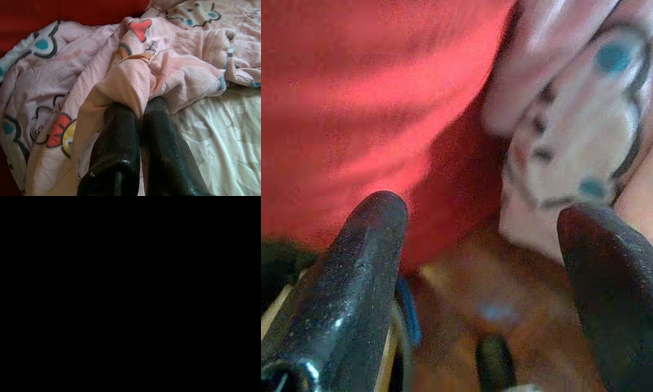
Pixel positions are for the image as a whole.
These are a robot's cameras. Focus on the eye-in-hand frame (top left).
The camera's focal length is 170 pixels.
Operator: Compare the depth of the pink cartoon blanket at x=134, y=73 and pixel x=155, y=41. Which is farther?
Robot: pixel x=155, y=41
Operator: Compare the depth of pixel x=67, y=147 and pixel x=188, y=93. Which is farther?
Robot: pixel x=67, y=147
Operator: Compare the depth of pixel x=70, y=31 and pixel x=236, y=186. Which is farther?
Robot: pixel x=70, y=31
